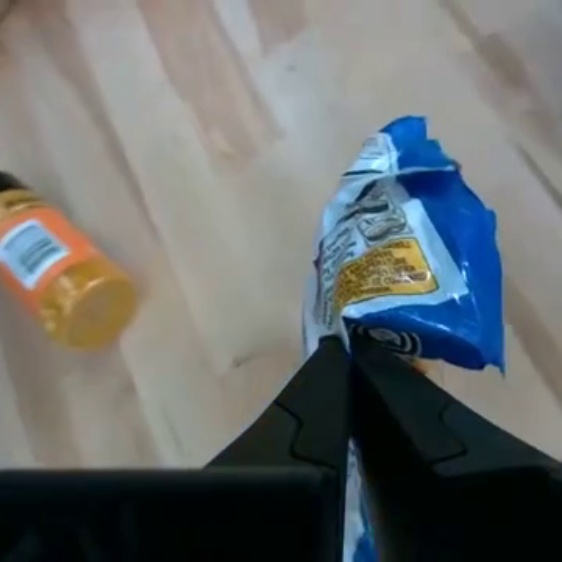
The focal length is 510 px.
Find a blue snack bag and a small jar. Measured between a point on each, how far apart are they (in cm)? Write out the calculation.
Blue snack bag: at (403, 288), depth ≈ 10.1 cm
Small jar: at (64, 280), depth ≈ 24.0 cm
Offset across the image ≈ 13.4 cm
Depth offset = 24.0 − 10.1 = 13.9 cm
Distance = √(offset across the image² + depth offset²) = √(13.4² + 13.9²) = 19.3 cm
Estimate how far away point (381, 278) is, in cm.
10.4
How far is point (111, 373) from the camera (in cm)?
27.3
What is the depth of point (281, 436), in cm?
6.6
